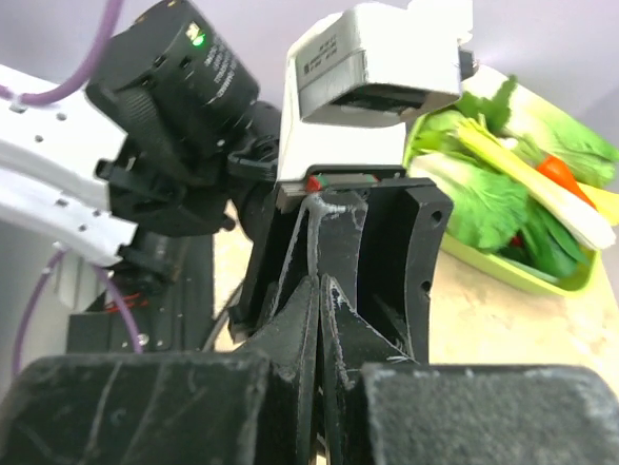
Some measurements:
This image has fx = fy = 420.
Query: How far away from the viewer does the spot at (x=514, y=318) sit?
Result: 65.3 cm
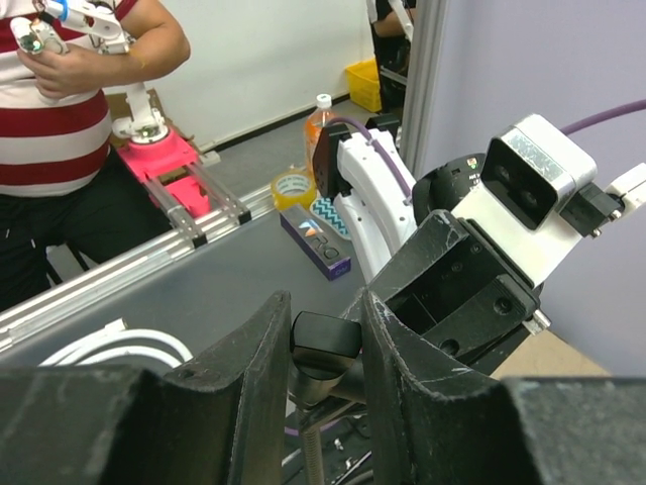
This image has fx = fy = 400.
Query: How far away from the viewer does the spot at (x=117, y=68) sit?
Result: 78.5 cm
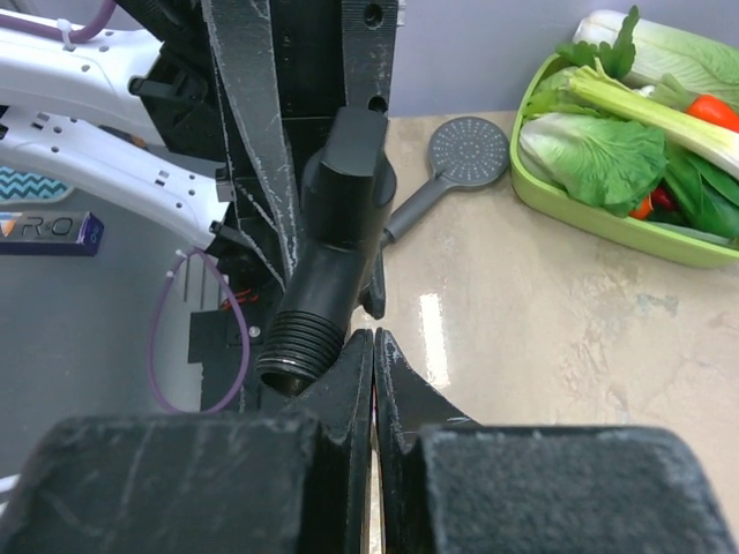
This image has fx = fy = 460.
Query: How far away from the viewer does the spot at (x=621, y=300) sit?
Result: 59.7 cm
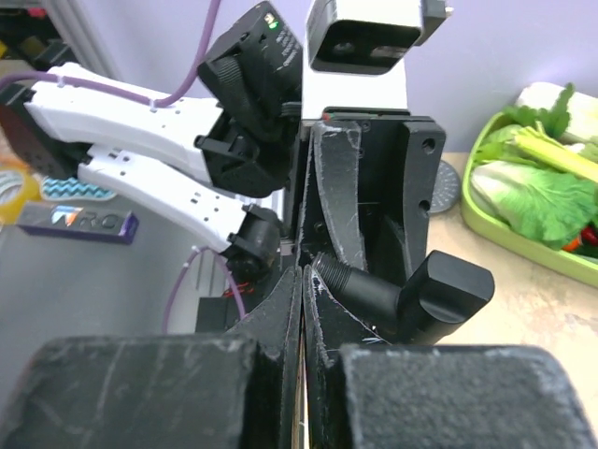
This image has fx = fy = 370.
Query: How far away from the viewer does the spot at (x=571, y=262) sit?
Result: 54.9 cm
